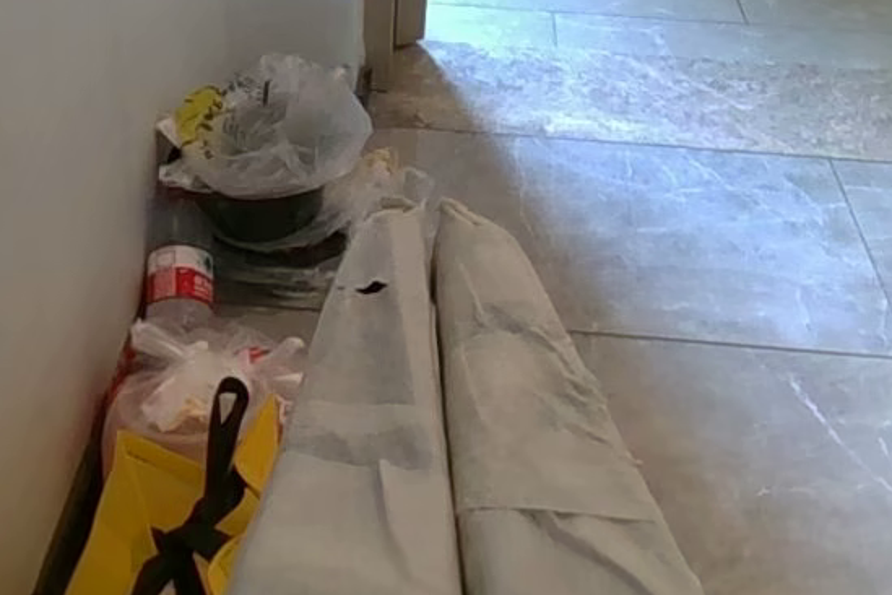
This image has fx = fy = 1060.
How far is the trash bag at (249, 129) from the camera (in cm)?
106.5
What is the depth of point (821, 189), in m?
1.324
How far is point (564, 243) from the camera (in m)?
1.233
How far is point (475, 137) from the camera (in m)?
1.401
